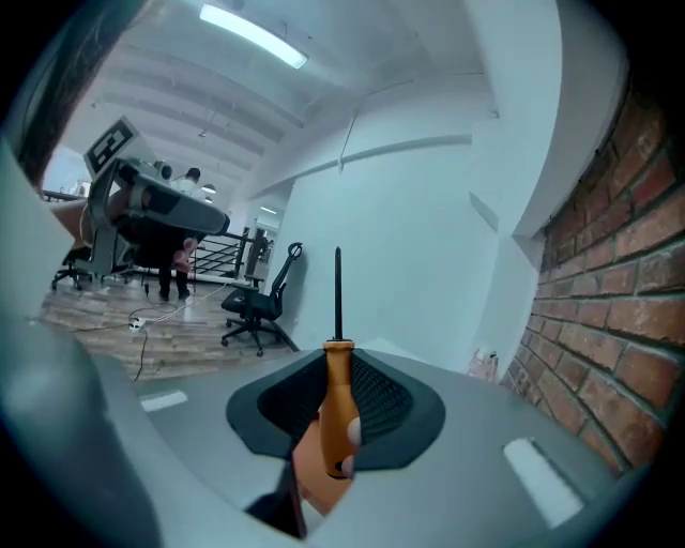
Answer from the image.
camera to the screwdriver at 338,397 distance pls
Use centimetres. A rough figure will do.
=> 10 cm
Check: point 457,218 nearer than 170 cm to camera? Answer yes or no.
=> yes
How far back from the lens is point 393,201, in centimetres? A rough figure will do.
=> 110 cm
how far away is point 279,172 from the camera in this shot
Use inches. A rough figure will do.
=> 105 in
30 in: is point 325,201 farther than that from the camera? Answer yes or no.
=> yes
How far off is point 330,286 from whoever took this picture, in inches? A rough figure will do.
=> 55 in
